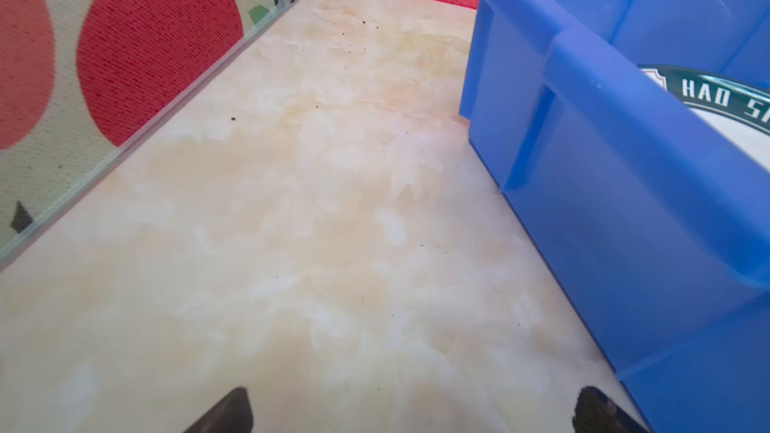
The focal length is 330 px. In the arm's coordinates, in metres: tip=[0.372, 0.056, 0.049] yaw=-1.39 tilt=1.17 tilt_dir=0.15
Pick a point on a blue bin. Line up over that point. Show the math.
Blue bin: pixel (737, 308)
Going straight down, the gripper lands at: (402, 431)
Offset right in the image ≈ 0.086 m
Offset up in the image ≈ 0.017 m
Image right, in the arm's axes = (cos(yaw), sin(yaw)) = (cos(-1.39), sin(-1.39)) = (0.180, -0.984)
Image up, in the arm's axes = (-sin(yaw), cos(yaw)) = (0.984, 0.180)
Move = offset right × image right + offset up × image up = 0.086 × (0.180, -0.984) + 0.017 × (0.984, 0.180) = (0.032, -0.082) m
Target = tip + move = (0.372, 0.056) + (0.032, -0.082) = (0.404, -0.026) m
Distance to move = √(0.032² + (-0.082)²) = 0.088 m
Lined up already (within 0.02 m)? 0.088 ≥ 0.02, so no
